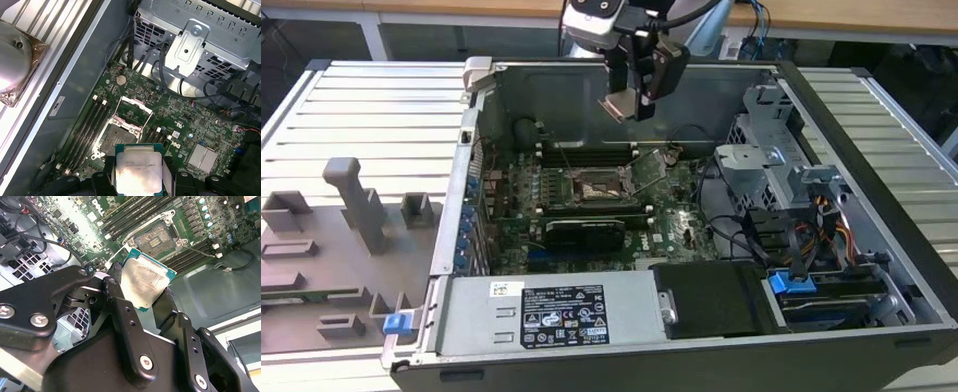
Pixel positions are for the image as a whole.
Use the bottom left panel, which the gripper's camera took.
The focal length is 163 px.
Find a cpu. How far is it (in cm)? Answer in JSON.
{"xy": [146, 283], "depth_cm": 14.2}
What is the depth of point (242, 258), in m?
0.271
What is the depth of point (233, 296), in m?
0.233
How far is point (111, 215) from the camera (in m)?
0.264
